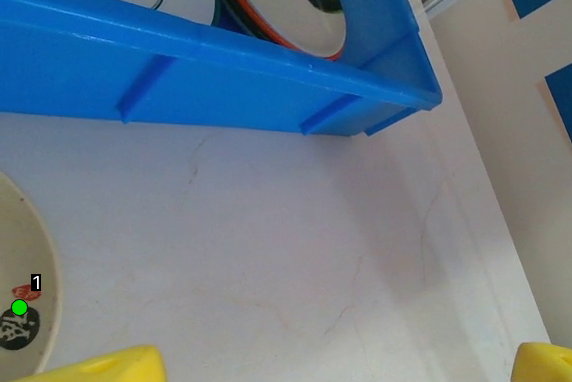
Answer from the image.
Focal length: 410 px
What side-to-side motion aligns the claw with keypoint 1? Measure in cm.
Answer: Left 13.3 centimetres
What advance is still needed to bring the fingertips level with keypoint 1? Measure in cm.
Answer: Around 6.5 centimetres
